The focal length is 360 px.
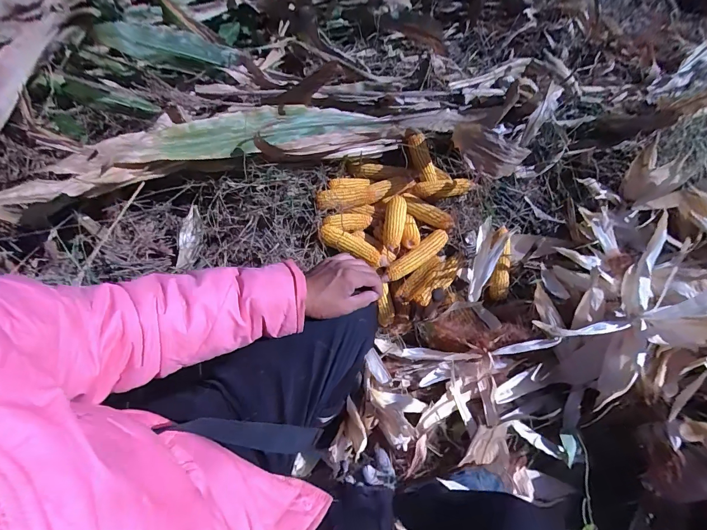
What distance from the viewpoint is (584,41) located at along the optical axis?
1.512 m

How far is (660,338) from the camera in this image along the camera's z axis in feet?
2.416

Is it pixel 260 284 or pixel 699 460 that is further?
pixel 699 460

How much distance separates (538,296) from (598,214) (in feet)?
1.242

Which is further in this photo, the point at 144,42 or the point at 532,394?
the point at 144,42

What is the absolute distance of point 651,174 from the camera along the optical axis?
1057 mm

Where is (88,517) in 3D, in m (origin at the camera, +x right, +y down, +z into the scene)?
(-0.122, 0.116, 0.165)

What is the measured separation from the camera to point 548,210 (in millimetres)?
1139

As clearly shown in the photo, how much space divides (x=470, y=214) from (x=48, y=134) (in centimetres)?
104.5

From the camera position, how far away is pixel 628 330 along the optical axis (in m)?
0.761

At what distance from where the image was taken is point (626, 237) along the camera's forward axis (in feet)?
3.479

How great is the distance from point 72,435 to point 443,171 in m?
1.059

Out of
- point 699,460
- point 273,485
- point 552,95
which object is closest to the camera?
point 273,485

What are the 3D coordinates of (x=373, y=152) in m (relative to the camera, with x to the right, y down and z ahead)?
(0.060, -0.327, 1.048)

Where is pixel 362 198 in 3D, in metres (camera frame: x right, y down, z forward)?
(0.025, -0.181, 0.982)

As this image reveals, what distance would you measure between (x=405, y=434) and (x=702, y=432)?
1.675 ft

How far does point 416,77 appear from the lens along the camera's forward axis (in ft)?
4.115

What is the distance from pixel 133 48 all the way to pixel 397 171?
2.442 feet

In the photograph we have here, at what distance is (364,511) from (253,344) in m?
0.425

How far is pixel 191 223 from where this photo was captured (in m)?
0.937

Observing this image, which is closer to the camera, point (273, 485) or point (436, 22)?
point (273, 485)

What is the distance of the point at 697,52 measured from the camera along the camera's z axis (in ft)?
4.727

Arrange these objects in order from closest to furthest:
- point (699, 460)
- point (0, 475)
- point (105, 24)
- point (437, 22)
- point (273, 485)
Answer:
point (0, 475) → point (273, 485) → point (699, 460) → point (105, 24) → point (437, 22)
